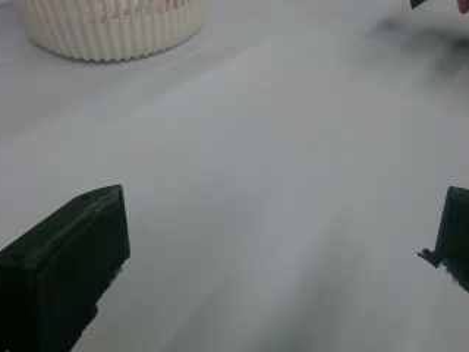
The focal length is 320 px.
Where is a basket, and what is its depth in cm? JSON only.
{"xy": [88, 30], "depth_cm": 21.3}
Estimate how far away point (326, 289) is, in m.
0.142
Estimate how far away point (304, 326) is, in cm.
13.0
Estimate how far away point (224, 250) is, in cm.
14.8
